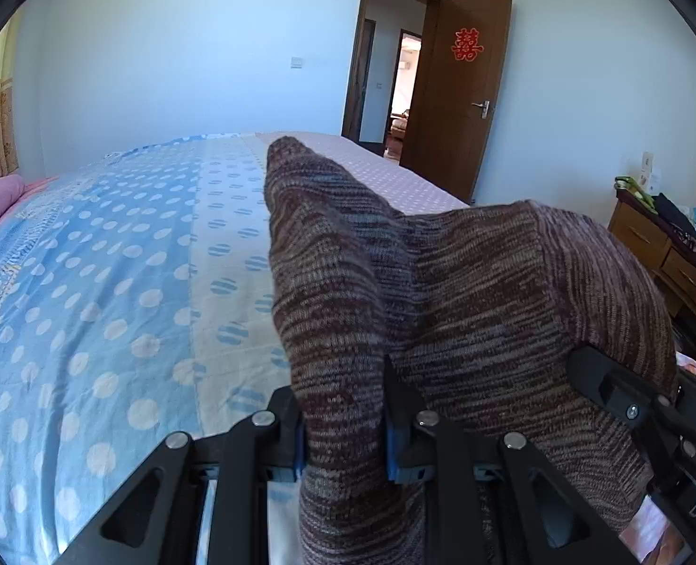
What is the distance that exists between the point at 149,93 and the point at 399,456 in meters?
2.298

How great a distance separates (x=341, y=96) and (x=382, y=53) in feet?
7.498

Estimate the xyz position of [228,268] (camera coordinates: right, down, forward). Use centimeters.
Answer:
(-14.4, -1.7, 32.8)

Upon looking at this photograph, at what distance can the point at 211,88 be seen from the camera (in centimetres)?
152.4

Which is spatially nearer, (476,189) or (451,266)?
(451,266)

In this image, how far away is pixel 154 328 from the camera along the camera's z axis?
0.784 ft

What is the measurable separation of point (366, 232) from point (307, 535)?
5.03 inches

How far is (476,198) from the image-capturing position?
88.31 inches

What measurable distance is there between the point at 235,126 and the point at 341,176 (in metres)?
2.141

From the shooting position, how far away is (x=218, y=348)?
23.5cm

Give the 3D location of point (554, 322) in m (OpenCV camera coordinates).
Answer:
(0.088, 0.016, 0.100)

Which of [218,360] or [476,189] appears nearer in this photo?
[218,360]

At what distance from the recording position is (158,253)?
0.334m

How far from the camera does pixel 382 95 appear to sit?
3.661 metres

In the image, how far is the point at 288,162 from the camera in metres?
0.127

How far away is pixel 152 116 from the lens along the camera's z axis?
1422 mm

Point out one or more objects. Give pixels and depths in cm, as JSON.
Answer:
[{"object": "brown-and-grey marled knit garment", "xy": [472, 290], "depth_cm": 12.7}]

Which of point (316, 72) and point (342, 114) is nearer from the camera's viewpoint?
point (316, 72)
